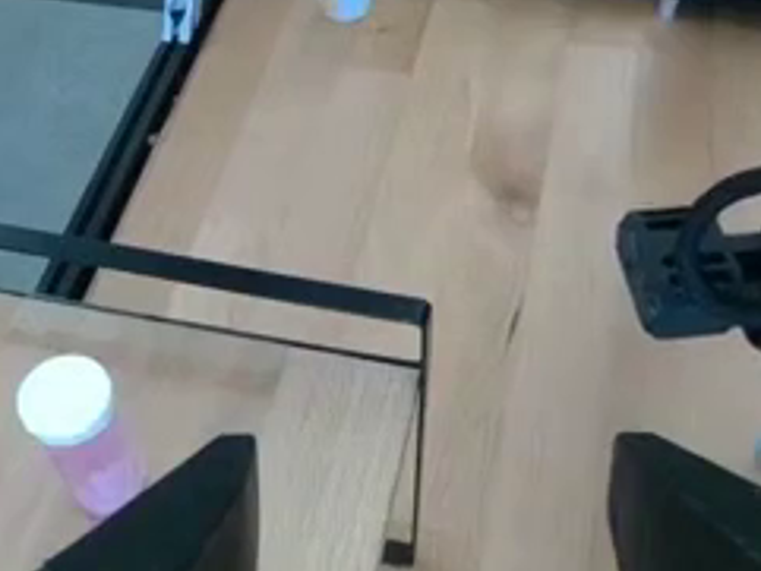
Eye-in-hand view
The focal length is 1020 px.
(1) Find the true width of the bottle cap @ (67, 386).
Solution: Approx. 2.7 cm.
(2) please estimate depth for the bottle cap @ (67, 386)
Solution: Approx. 29.0 cm.
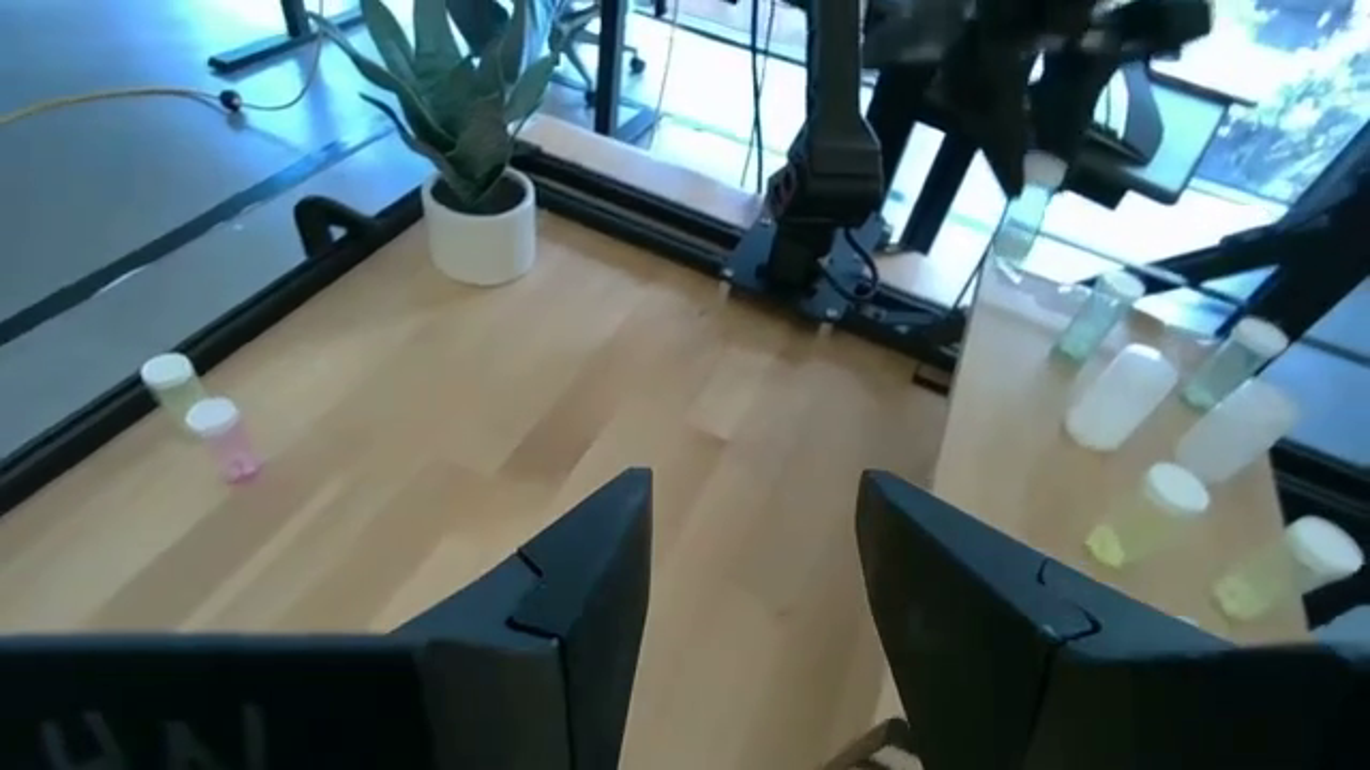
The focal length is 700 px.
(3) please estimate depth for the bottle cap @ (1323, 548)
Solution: Approx. 30.8 cm.
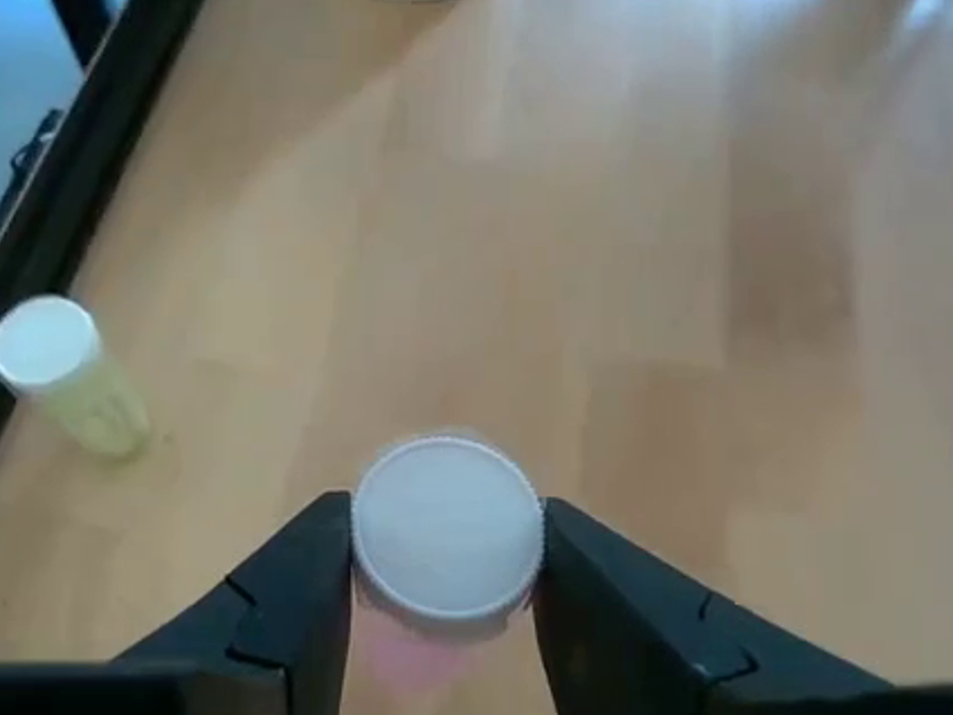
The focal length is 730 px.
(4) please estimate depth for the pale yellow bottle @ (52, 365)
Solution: Approx. 18.9 cm.
